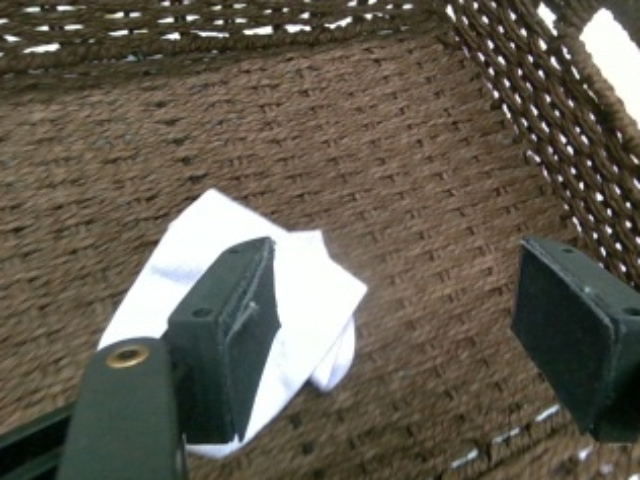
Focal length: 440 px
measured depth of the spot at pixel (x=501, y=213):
9.6 in
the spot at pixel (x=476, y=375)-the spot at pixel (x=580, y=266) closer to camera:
the spot at pixel (x=580, y=266)
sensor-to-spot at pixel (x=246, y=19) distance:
9.5 in
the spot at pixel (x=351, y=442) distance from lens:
7.4 in
